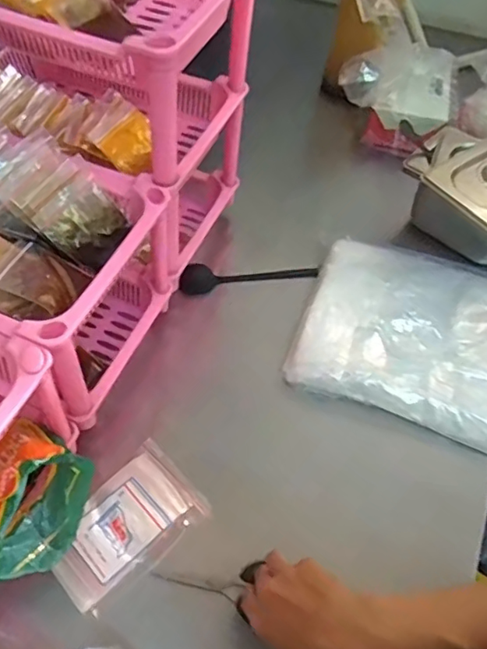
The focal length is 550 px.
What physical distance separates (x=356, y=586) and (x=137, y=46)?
1.894 ft

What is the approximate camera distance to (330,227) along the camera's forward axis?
3.992ft

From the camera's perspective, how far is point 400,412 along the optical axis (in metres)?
0.62

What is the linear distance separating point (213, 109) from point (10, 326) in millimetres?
372

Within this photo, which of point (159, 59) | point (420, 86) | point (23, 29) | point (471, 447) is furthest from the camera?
point (420, 86)

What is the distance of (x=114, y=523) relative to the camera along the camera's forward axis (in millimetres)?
512

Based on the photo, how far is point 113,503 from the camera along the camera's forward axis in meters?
0.52

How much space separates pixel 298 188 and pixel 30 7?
77.9 centimetres

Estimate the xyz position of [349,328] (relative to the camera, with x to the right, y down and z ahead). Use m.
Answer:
(0.123, 0.005, 0.664)

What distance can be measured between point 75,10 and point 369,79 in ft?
1.40

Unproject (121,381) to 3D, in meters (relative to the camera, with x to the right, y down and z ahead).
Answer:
(-0.146, 0.068, 0.648)

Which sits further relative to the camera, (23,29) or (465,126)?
(465,126)

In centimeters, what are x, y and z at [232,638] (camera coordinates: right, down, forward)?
(-1.0, 28.0, 48.9)

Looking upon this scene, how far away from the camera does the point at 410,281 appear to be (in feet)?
2.26

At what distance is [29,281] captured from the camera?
1.571 ft

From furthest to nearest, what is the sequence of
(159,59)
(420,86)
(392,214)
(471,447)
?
(392,214) > (420,86) > (471,447) > (159,59)

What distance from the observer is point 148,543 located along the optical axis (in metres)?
0.51

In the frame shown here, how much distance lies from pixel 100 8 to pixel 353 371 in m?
0.44

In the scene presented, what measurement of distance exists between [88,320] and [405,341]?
14.75 inches

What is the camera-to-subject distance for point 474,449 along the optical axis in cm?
61.1

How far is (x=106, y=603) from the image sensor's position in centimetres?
47.9

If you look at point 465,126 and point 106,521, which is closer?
point 106,521

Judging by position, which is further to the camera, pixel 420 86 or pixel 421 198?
pixel 420 86
